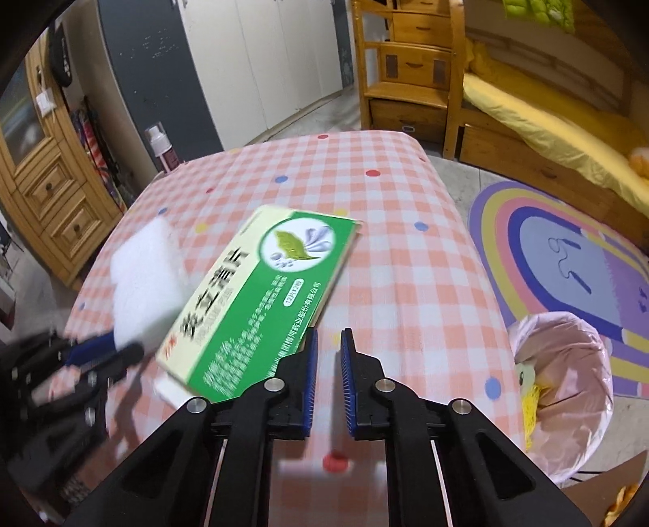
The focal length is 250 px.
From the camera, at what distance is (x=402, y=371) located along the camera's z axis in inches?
4.95

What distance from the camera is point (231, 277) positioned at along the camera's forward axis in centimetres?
14.5

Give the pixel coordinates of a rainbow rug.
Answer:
(568,258)

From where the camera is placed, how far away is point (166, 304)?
0.14 meters

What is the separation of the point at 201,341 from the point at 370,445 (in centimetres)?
10.4

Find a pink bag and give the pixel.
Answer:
[564,389]

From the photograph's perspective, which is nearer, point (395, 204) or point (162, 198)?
point (395, 204)

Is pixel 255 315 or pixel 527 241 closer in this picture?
pixel 255 315

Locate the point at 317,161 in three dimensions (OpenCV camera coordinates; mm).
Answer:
(-13, -135, 274)

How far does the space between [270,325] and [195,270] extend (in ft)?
0.36

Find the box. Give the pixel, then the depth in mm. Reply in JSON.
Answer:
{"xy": [258, 296], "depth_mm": 135}

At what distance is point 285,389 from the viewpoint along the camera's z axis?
2.93 inches

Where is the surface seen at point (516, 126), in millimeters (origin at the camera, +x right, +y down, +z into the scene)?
(790, -629, 682)

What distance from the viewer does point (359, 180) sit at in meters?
0.24

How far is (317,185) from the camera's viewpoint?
24.0 centimetres

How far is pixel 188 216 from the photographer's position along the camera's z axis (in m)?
0.24

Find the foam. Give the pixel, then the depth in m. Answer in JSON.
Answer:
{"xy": [143, 284], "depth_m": 0.141}

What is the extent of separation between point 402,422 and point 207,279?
0.14 metres

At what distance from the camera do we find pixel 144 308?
13.4 centimetres

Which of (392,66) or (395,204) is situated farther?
(392,66)

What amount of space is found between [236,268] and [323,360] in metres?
0.08
